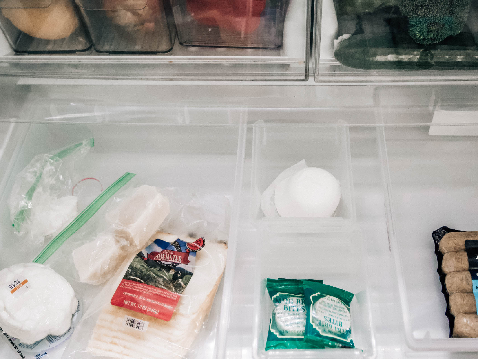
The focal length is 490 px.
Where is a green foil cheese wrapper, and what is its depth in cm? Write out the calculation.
Location: (327, 315)
Endpoints: (319, 282), (336, 347)
Apparent size = √((336 - 319)² + (347 - 282)²) = 67 px
Real size ≈ 7.7 cm
Distance = focal length · real size / apparent size = 490 · 7.7 / 67 = 56.3 cm
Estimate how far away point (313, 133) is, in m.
0.71
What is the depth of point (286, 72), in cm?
58.8
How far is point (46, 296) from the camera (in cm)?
54.0
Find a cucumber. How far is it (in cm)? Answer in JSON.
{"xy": [463, 52], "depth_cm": 56.8}
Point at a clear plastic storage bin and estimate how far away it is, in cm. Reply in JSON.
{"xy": [320, 265], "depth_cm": 64.8}
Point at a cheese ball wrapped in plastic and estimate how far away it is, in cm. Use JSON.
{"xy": [31, 301], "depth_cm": 53.2}
